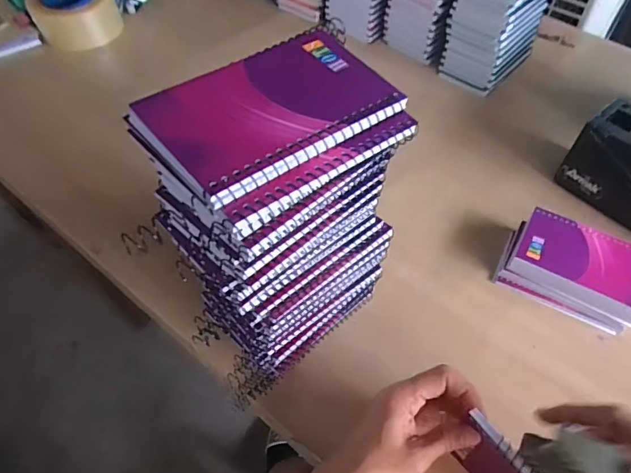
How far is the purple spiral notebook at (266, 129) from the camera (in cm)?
23.8
